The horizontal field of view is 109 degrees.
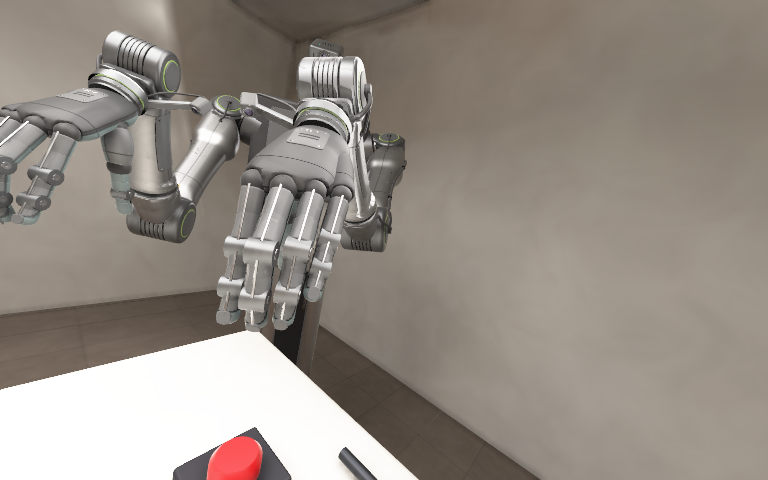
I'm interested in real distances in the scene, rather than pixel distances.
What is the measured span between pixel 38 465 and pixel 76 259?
264.4 centimetres

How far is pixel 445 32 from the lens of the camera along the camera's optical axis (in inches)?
72.93

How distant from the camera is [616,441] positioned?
1281 millimetres

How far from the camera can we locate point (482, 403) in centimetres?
166.7

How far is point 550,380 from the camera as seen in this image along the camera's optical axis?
1.449m

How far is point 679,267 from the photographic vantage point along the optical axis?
1.163 metres

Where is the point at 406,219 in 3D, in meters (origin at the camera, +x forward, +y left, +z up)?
(2.028, -0.165, 0.151)

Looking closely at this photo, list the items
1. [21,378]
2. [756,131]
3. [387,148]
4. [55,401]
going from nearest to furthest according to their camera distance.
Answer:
[55,401] < [387,148] < [756,131] < [21,378]

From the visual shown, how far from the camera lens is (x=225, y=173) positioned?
2.721 metres

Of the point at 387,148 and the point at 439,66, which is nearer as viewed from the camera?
the point at 387,148

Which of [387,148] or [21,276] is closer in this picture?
[387,148]

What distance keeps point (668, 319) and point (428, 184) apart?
1377 mm

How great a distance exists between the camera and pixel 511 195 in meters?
1.580

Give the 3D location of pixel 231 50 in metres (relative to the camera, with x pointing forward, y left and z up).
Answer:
(2.510, 1.388, 1.725)

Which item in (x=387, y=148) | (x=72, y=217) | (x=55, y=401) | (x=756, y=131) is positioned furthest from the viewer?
(x=72, y=217)

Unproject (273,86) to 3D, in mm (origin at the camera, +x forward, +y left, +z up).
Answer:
(2863, 1147, 1594)

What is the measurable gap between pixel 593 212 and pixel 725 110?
56.2cm

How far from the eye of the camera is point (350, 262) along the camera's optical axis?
7.825 feet

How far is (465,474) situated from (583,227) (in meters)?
1.387

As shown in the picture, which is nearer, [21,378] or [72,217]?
[21,378]

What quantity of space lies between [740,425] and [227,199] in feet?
11.823

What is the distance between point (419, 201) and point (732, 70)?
147.2 centimetres

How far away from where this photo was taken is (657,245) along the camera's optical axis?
1.205 m
